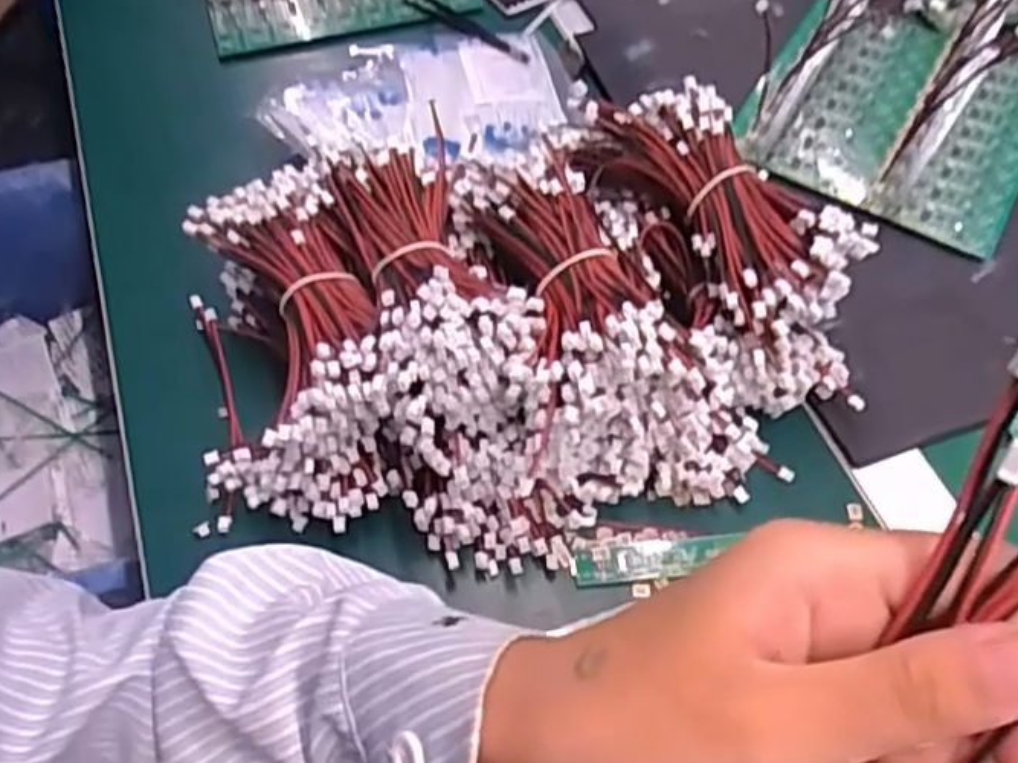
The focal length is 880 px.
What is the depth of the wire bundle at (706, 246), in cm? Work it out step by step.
Edges: (601, 102), (835, 395)
Actual size ~ 20.6 cm
Size in pixels = sqrt((835 - 601)**2 + (395 - 102)**2) = 375 px
Depth = focal length * actual size / size in pixels = 880 * 20.6 / 375 = 48.3 cm
